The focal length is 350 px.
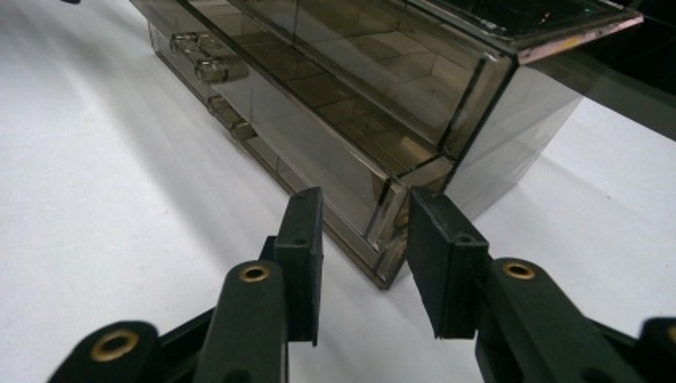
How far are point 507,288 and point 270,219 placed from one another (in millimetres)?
121

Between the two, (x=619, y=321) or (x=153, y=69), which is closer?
(x=619, y=321)

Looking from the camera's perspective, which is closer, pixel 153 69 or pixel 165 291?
pixel 165 291

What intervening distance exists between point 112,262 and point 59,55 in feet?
0.581

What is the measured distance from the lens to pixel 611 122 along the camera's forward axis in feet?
1.043

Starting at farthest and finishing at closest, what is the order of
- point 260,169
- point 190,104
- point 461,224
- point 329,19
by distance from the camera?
point 190,104 → point 260,169 → point 329,19 → point 461,224

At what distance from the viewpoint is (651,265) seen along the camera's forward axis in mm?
191

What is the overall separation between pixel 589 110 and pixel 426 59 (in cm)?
31.9

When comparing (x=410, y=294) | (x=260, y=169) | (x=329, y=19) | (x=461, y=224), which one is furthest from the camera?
(x=260, y=169)

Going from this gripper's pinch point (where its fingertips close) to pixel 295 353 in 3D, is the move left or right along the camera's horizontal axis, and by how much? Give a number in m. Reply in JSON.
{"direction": "left", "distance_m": 0.024}

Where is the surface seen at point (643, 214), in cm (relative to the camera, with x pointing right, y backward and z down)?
(19.9, -22.4, 1.5)

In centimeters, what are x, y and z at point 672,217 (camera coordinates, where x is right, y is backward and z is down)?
(22.1, -22.7, 1.8)

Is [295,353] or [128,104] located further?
[128,104]

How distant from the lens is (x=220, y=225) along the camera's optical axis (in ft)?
0.517

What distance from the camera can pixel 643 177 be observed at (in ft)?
0.847

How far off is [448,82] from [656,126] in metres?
1.789

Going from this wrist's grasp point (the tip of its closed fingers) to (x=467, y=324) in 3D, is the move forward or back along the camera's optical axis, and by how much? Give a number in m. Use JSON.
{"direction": "back", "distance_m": 0.038}

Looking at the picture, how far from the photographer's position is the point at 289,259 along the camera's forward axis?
69 mm

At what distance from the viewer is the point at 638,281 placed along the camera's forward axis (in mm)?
180

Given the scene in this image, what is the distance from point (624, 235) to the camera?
20.5 centimetres

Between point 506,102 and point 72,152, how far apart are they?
194mm

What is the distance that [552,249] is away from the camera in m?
0.185

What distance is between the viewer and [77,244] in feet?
0.454

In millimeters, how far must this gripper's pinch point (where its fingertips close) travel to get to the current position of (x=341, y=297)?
49

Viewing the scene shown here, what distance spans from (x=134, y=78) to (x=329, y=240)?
0.172 m

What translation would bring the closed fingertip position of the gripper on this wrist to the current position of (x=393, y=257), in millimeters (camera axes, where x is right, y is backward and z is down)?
(10, -5, 16)

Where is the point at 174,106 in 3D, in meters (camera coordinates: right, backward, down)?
(-0.100, -0.212, -0.052)
